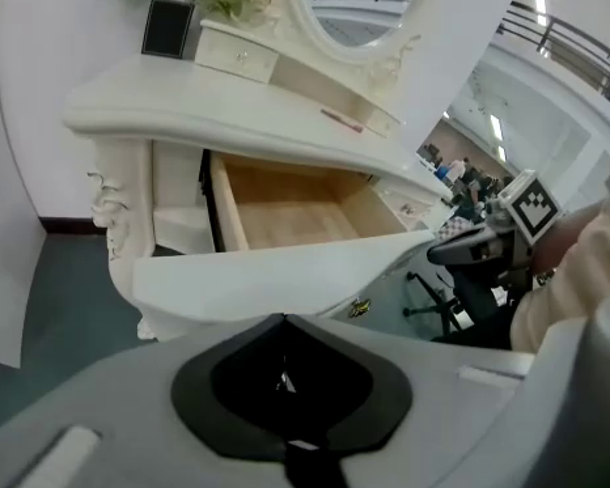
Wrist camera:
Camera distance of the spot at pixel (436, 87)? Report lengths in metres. 0.713 metres
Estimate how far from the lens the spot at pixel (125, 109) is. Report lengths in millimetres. 99 millimetres
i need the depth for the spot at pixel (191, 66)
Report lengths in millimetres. 249 millimetres
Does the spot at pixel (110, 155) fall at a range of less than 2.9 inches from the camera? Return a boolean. false
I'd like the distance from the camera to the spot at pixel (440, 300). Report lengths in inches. 58.4 inches
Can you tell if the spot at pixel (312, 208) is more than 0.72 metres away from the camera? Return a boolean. false
